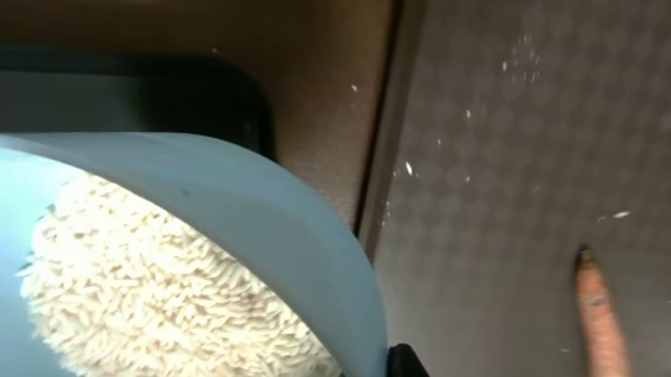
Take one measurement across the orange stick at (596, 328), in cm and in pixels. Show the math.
Actual size ≈ 2.2 cm
Opposite edges: (585, 331), (618, 325)
Apparent size = sqrt((618 - 585)^2 + (331 - 325)^2) = 34 px
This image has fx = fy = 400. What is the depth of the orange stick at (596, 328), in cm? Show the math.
Distance = focal length * actual size / apparent size = 400 * 2.2 / 34 = 25.9 cm
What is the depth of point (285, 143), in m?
0.207
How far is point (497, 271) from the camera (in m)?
0.257
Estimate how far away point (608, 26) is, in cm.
21.3
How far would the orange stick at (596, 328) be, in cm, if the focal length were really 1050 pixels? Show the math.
Distance = focal length * actual size / apparent size = 1050 * 2.2 / 34 = 67.9 cm
